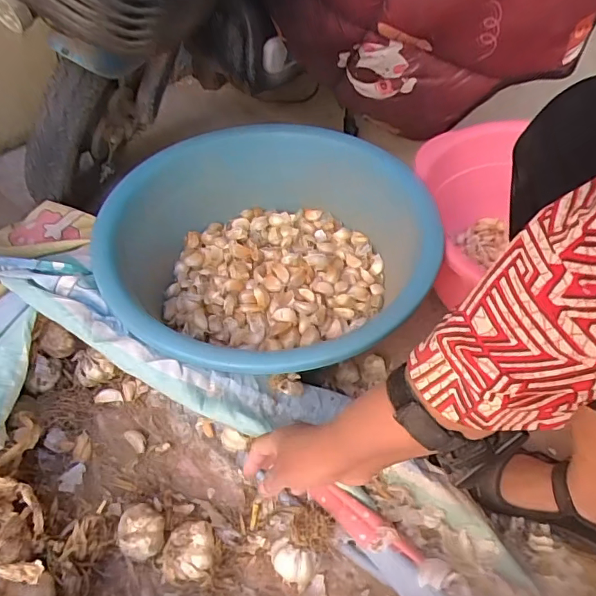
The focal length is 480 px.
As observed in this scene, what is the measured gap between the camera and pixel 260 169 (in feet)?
2.495

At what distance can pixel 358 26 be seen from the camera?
66.7cm

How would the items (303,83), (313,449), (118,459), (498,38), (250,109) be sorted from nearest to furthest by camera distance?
(313,449) < (118,459) < (498,38) < (303,83) < (250,109)

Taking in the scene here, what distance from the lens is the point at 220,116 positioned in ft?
3.468

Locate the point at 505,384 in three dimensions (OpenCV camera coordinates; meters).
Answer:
(0.127, 0.053, 0.293)

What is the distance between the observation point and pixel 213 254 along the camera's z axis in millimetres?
735

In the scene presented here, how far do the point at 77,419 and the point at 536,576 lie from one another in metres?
0.548

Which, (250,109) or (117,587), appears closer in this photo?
(117,587)

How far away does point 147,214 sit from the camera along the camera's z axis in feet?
2.382

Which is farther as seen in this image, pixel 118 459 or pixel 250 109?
pixel 250 109

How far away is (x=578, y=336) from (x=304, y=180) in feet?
1.866

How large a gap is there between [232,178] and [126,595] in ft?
1.881

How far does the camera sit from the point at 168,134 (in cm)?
102.5

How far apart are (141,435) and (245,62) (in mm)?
586

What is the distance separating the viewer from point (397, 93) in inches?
30.44

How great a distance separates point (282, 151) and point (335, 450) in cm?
50.0

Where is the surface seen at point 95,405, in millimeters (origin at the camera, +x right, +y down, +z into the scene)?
(-263, 140, 622)

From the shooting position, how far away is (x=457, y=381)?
1.037ft

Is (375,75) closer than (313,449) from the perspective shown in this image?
No

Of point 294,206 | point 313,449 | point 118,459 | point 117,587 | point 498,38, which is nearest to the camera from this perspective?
point 313,449

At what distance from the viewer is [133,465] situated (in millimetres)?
581

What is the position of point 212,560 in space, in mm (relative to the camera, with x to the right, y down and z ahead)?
(-88, 270, 494)

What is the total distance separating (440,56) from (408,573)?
2.201ft
